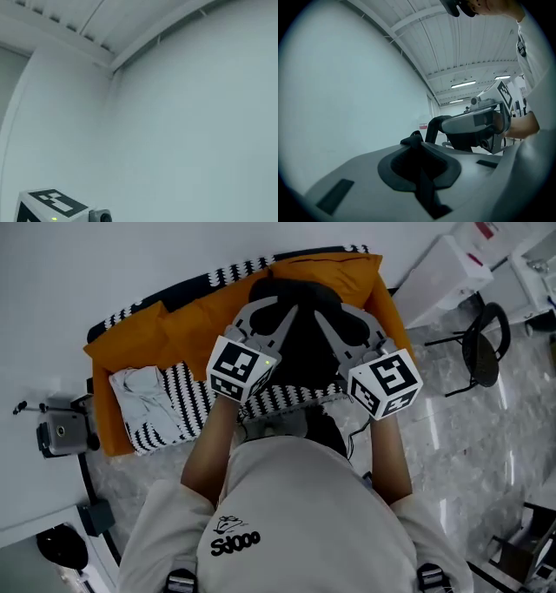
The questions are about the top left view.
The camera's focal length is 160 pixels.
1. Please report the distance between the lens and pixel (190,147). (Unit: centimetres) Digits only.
93.1
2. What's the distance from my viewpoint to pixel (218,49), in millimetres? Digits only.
1145
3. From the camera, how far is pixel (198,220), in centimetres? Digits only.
66.5
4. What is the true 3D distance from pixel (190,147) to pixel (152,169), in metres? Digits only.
0.368
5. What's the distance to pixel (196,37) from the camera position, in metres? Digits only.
1.469
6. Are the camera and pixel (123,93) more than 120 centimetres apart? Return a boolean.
True
